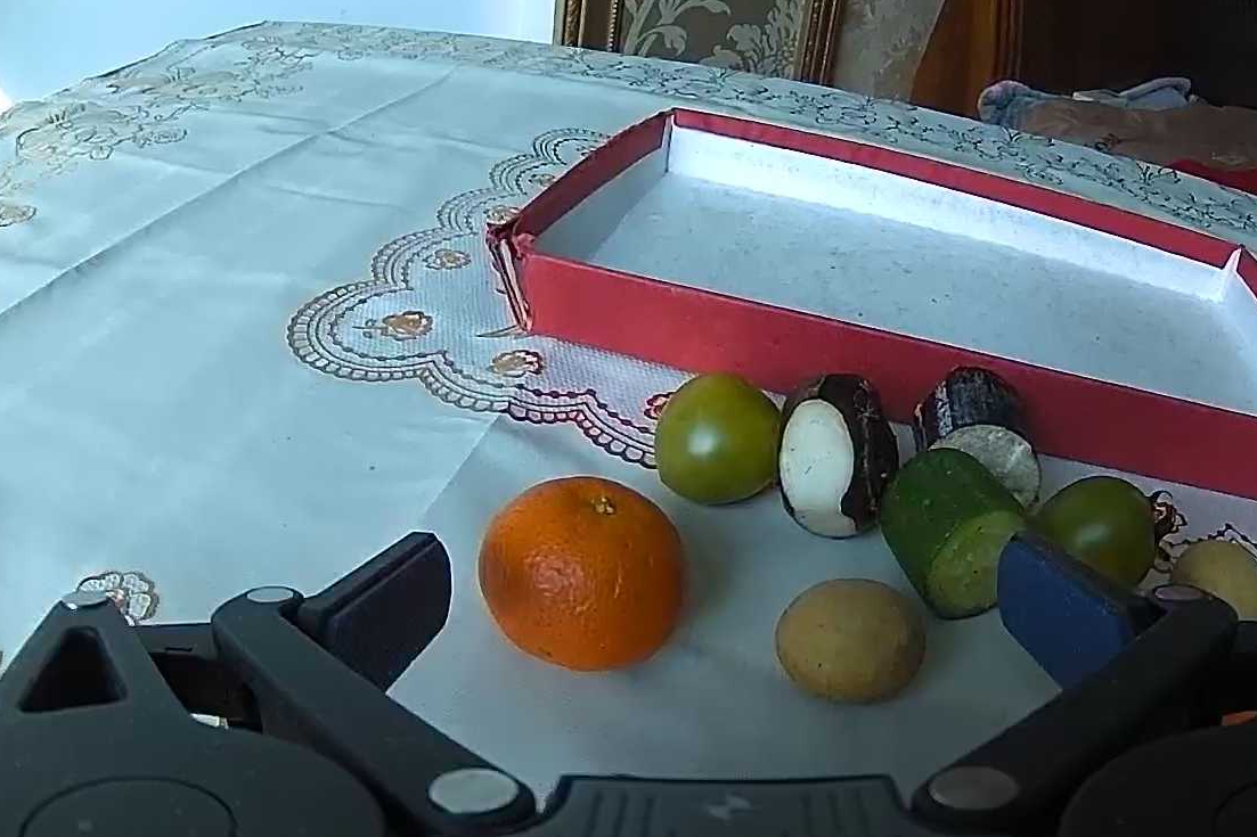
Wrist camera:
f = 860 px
[request] How wide does the hand have to open to take the orange in cm? Return JSON.
[reply] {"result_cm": 4.3}
[request] I'd like to know the distance between the orange at pixel (580, 567) and the cucumber chunk at pixel (945, 531). Give it in cm. Return JSON.
[reply] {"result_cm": 8.5}
